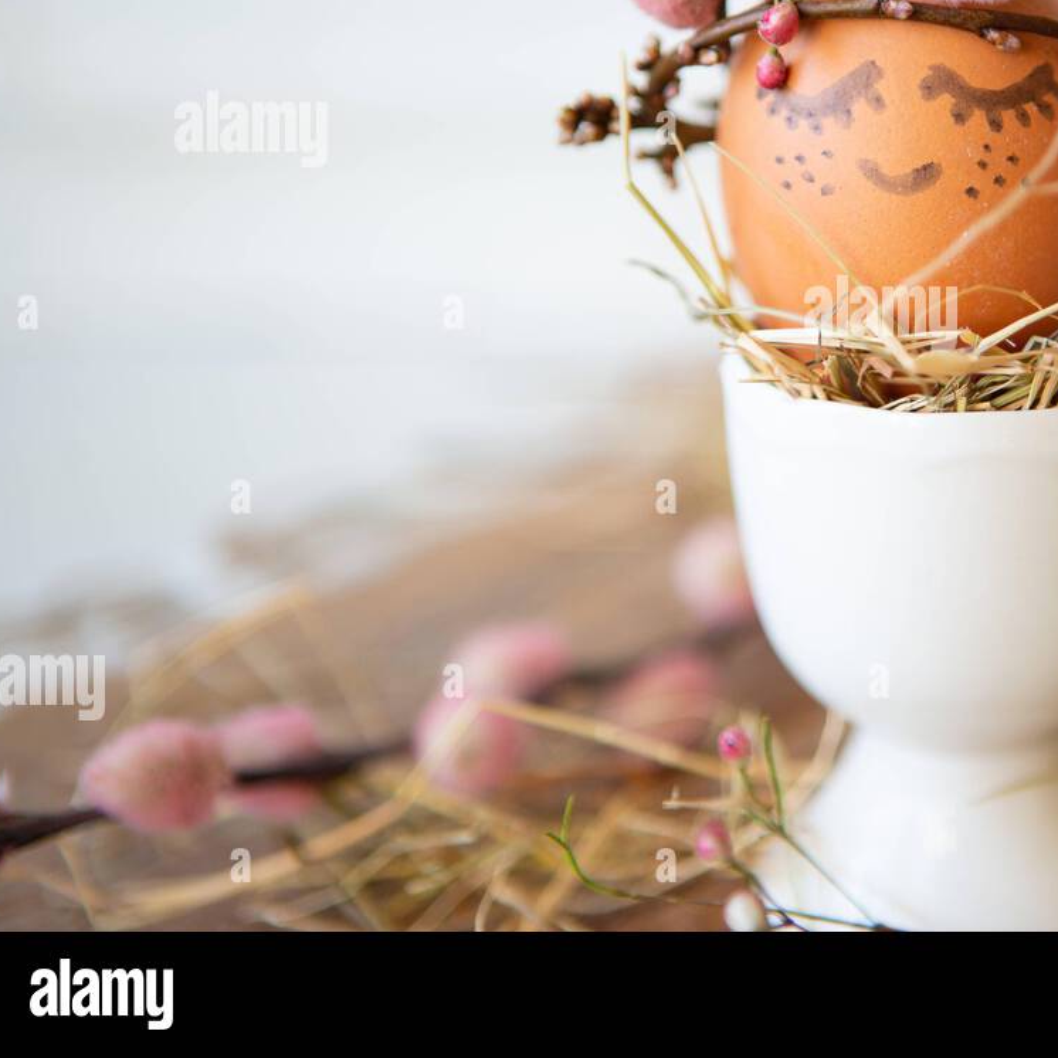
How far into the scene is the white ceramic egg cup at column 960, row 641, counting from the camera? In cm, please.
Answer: 27.9 cm
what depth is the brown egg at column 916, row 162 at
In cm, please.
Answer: 26.8 cm
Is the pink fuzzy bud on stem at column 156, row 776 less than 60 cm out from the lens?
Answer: yes
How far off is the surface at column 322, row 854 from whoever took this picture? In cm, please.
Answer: 31.9 cm
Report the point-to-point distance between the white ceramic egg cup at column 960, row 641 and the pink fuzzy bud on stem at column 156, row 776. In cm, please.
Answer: 9.6 cm
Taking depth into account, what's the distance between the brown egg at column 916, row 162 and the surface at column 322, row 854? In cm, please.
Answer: 12.5 cm
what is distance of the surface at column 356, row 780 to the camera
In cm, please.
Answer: 32.4 cm
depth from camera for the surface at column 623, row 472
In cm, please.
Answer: 42.6 cm
